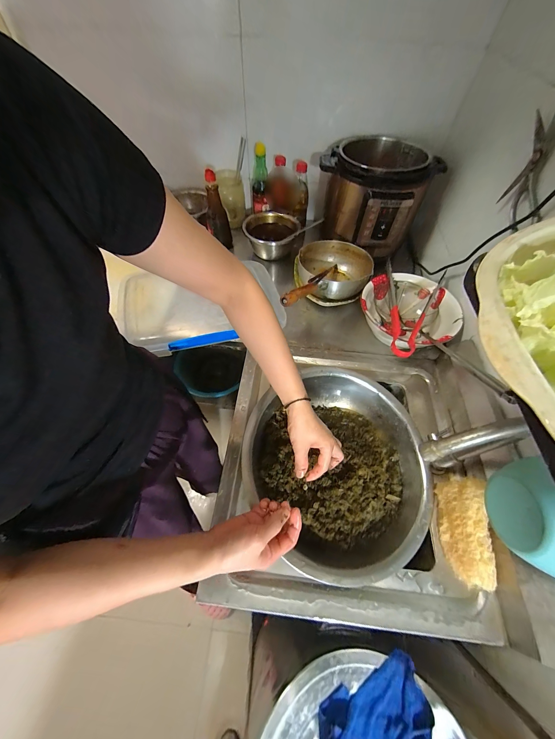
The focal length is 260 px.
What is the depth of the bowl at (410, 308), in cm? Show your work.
Opposite edges: (362, 311), (462, 311)
True span ≈ 25.1 cm
Span in the image = 462 − 362 = 100 px
Depth = focal length × true span ÷ span in the image = 260 × 25.1 ÷ 100 = 65.3 cm
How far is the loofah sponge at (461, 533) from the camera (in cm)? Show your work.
Opposite edges: (457, 474), (472, 589)
True span ≈ 18.9 cm
Span in the image = √((472 − 457)² + (589 − 474)²) = 116 px
Depth = focal length × true span ÷ span in the image = 260 × 18.9 ÷ 116 = 42.4 cm
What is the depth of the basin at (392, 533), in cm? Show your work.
Opposite edges: (339, 368), (340, 587)
True span ≈ 41.3 cm
Span in the image = √((340 − 339)² + (587 − 368)²) = 219 px
Depth = focal length × true span ÷ span in the image = 260 × 41.3 ÷ 219 = 49.0 cm
